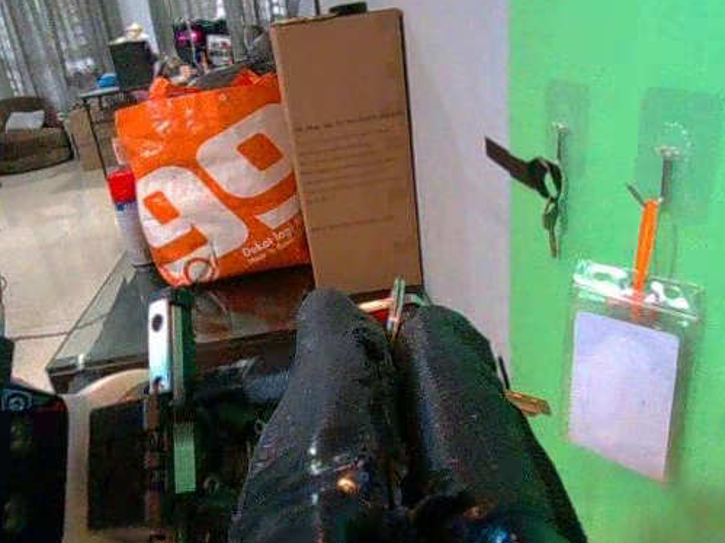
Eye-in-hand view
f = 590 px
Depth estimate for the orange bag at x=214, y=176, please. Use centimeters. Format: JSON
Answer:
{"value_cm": 90}
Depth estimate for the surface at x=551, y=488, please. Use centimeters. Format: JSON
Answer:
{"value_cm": 6}
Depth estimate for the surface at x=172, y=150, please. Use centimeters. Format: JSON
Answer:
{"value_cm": 90}
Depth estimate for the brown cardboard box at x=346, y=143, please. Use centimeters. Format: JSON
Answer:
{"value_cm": 82}
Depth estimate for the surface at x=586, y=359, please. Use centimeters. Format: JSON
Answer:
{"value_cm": 30}
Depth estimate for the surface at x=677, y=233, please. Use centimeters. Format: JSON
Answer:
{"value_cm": 26}
